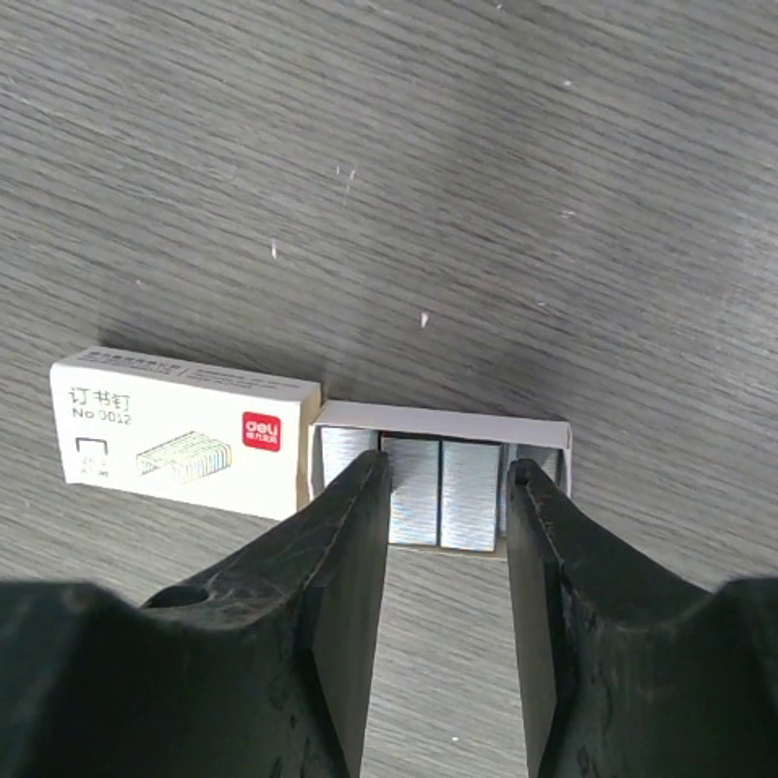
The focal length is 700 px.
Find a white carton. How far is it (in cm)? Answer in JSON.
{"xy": [180, 430], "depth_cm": 15.0}
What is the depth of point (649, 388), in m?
0.150
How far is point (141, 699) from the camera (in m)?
0.041
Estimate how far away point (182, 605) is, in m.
0.069
